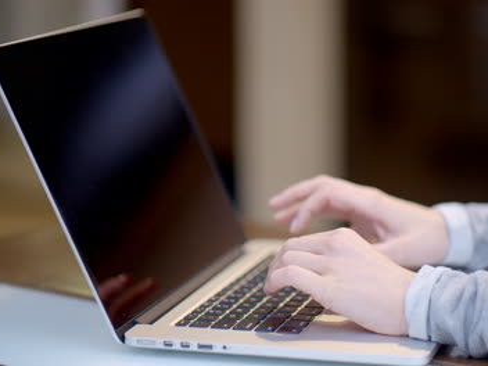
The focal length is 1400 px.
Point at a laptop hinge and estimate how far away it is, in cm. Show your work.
Position in the image: (182, 291)
Edges: (118, 336), (241, 248)
Span in pixels = √((241 − 118)² + (336 − 248)²) = 151 px
Actual span ≈ 12.5 cm
Distance from the camera = focal length × actual span ÷ span in pixels = 1400 × 12.5 ÷ 151 = 115.9 cm
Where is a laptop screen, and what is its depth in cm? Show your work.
Position in the image: (118, 158)
Edges: (60, 33), (176, 286)
Span in pixels = √((176 − 60)² + (286 − 33)²) = 278 px
Actual span ≈ 23.3 cm
Distance from the camera = focal length × actual span ÷ span in pixels = 1400 × 23.3 ÷ 278 = 117.3 cm
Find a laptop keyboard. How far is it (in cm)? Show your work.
Position in the image: (255, 307)
Edges: (176, 323), (320, 305)
Span in pixels = √((320 − 176)² + (323 − 305)²) = 145 px
Actual span ≈ 11.8 cm
Distance from the camera = focal length × actual span ÷ span in pixels = 1400 × 11.8 ÷ 145 = 113.9 cm
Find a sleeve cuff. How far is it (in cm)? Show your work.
Position in the image: (420, 301)
Edges: (413, 337), (427, 266)
Span in pixels = √((427 − 413)² + (337 − 266)²) = 72 px
Actual span ≈ 5.4 cm
Distance from the camera = focal length × actual span ÷ span in pixels = 1400 × 5.4 ÷ 72 = 105.0 cm
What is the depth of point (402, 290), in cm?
106.5
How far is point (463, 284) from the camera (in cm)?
106.1
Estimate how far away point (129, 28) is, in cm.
127.1
